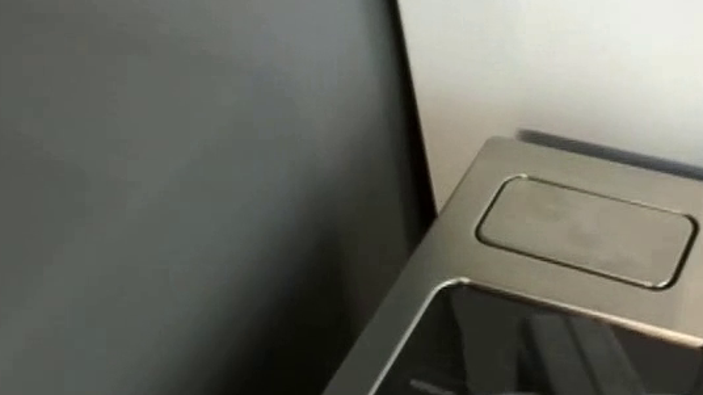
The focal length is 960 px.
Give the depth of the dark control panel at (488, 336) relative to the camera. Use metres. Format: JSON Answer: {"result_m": 0.282}
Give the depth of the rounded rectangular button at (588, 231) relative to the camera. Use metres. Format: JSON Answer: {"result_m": 0.302}
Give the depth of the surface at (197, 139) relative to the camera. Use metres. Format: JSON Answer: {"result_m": 0.302}
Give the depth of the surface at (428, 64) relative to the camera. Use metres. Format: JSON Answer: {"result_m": 0.355}
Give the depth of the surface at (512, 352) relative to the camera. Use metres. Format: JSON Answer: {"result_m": 0.277}
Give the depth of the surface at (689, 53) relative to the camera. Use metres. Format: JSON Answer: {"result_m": 0.293}
